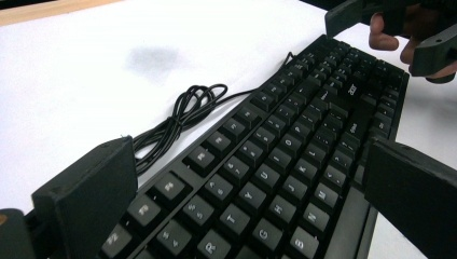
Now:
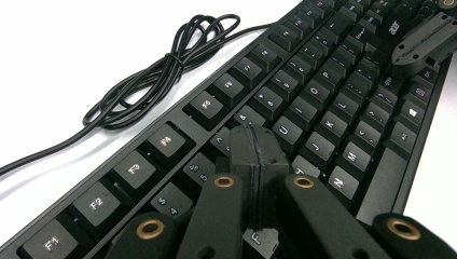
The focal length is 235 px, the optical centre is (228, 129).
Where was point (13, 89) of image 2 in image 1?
[44, 148]
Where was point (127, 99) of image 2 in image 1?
[137, 154]
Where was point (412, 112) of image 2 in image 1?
hidden
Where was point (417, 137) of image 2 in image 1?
hidden
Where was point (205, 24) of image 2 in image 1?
[199, 92]
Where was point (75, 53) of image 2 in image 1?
[95, 118]
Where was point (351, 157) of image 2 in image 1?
[322, 195]
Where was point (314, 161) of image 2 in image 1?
[290, 199]
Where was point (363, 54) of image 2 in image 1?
[328, 111]
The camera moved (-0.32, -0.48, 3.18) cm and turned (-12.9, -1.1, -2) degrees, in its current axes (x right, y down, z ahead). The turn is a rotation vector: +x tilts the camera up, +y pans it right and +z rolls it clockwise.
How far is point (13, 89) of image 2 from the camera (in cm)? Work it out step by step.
Match in image 1: (44, 148)
Lens distortion: small
Without the rotation = (44, 148) rotated by (12.9, 1.1, 2) degrees = (50, 89)
Disparity in x = 50 - 13 = 37 px
Pixels from centre = 50 - 228 = -178 px
Depth = (focal length × move right - pixels from centre × move ahead) / disparity = (235 × (-0.32) - (-178) × 3.18) / 37 = (-75.2 - (-566.04)) / 37 = 490.84 / 37 = 13.3 cm
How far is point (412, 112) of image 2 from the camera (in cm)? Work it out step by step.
Match in image 1: hidden, so can't triangulate
Estimated depth ≈ 15.2 cm
